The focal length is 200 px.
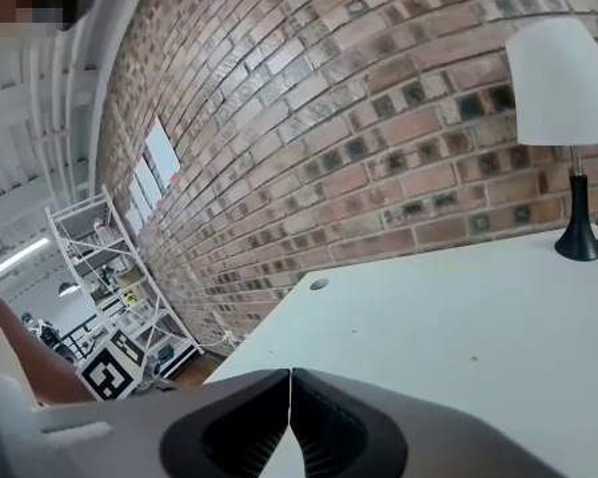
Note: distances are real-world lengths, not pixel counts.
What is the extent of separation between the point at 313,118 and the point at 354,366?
21.05 inches

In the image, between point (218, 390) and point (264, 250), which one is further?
point (264, 250)

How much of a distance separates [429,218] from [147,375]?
1.966 feet

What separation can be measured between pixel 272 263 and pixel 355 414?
0.697 meters

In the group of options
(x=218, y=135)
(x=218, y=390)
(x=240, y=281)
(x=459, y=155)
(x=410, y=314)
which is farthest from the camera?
(x=240, y=281)

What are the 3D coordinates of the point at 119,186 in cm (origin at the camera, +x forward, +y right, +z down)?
(131.3, -146.0, -49.1)

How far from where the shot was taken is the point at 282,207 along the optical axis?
24.68 inches

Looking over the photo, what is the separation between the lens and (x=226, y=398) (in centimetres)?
5.9

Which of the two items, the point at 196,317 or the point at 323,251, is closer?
the point at 323,251

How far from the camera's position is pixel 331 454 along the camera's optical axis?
55 millimetres

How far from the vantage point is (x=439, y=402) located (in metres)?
0.141

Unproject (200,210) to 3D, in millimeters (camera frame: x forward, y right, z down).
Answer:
(845, -434, -137)

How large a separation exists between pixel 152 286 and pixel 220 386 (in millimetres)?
2097

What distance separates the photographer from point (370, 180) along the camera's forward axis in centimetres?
46.9

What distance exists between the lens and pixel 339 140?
1.536ft

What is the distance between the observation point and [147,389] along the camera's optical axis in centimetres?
17.0

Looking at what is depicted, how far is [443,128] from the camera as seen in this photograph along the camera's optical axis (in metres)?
0.347

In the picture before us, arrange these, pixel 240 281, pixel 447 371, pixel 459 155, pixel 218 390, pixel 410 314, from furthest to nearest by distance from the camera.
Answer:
pixel 240 281
pixel 459 155
pixel 410 314
pixel 447 371
pixel 218 390

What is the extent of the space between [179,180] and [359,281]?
883mm

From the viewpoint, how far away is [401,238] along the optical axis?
47.7 cm

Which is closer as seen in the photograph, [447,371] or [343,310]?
[447,371]

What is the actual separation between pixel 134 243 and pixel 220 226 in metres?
1.486

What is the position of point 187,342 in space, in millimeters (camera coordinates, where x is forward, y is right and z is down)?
(1808, -1219, 1096)
